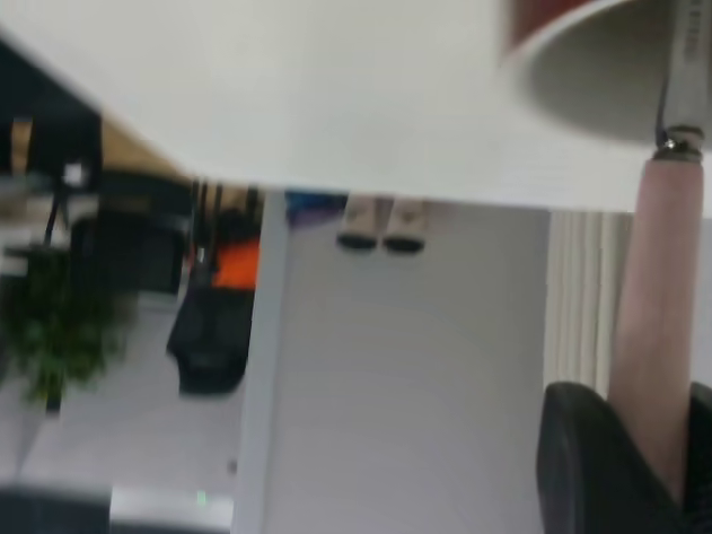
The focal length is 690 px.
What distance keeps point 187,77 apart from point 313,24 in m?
0.11

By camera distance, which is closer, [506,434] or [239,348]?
[506,434]

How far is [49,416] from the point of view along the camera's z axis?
4.84 metres

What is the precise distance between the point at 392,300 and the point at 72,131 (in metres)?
0.79

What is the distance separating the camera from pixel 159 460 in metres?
4.74

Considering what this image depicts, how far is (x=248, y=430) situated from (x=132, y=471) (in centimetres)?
361.9

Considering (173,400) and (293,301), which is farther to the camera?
(173,400)

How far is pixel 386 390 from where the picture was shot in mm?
1516

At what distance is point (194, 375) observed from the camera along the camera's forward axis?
341.7cm

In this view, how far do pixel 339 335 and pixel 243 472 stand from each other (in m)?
0.36

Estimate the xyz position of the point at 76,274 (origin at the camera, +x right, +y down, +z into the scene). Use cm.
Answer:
(-118.0, 3.4, 295.4)

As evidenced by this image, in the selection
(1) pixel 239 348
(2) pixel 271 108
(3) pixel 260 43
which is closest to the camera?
(3) pixel 260 43

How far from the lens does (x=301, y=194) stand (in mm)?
1540

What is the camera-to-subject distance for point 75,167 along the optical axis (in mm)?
1525

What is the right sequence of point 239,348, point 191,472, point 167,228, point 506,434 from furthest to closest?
1. point 191,472
2. point 239,348
3. point 167,228
4. point 506,434

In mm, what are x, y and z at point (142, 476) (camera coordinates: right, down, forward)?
(-1449, 1431, 4742)

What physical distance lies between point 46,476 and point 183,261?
2.71m

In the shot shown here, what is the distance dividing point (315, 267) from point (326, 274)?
3.1 cm

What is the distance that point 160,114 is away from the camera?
0.48m

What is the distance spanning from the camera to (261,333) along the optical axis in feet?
5.11

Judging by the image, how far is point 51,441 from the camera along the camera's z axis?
190.71 inches

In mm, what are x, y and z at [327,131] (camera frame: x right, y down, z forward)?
(-19, -93, 475)

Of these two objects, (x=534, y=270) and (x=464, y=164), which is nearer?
(x=464, y=164)
